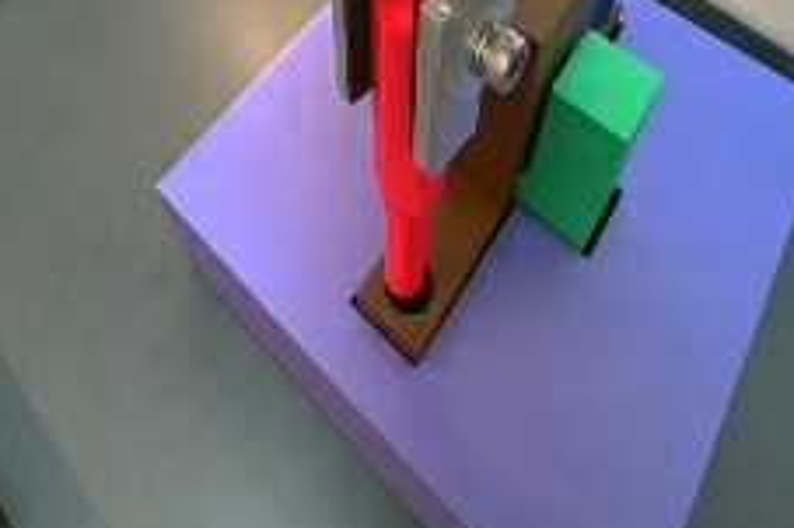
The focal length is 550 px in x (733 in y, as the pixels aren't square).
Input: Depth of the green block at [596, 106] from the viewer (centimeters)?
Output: 19.2
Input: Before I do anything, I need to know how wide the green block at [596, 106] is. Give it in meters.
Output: 0.030
